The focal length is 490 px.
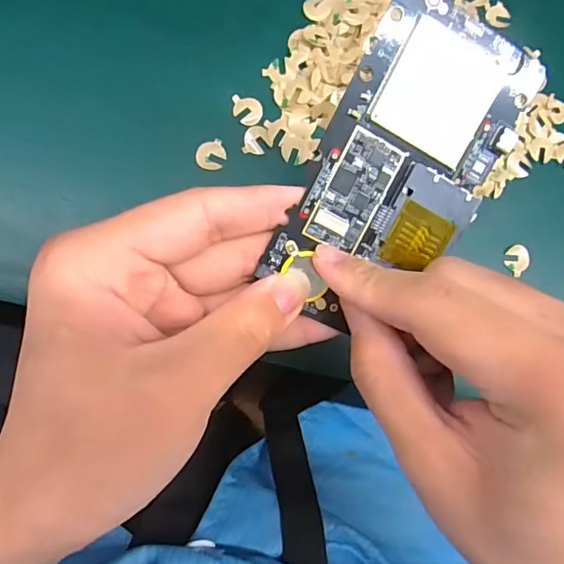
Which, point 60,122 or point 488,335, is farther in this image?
point 60,122

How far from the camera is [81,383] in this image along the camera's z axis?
145mm

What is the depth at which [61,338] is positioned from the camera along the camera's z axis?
0.15m

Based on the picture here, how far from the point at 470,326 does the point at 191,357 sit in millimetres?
84

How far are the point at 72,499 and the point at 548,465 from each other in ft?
0.44

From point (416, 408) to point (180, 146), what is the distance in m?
0.21

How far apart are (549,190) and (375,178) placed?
197mm

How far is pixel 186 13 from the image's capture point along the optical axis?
300 mm

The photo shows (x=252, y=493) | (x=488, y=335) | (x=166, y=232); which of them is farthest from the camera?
(x=252, y=493)

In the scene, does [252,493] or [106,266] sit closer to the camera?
[106,266]

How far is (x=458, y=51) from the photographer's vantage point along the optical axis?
0.18 metres

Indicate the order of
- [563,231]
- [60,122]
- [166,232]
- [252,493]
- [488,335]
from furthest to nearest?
[252,493]
[563,231]
[60,122]
[166,232]
[488,335]

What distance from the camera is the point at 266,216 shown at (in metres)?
0.18

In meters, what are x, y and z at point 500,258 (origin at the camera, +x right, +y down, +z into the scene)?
(0.141, -0.015, 0.311)

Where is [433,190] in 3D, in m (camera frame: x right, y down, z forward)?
(0.058, -0.035, 0.184)

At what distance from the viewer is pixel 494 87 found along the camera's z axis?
18.2 cm

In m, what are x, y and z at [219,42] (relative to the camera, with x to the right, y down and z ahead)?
(-0.039, -0.149, 0.302)

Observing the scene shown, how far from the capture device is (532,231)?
1.039ft

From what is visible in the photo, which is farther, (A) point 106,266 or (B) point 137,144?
(B) point 137,144

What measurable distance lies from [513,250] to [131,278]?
0.828 feet

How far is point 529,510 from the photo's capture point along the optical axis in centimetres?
13.7

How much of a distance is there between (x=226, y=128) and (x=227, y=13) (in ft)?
0.24

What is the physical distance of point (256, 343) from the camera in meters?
0.16
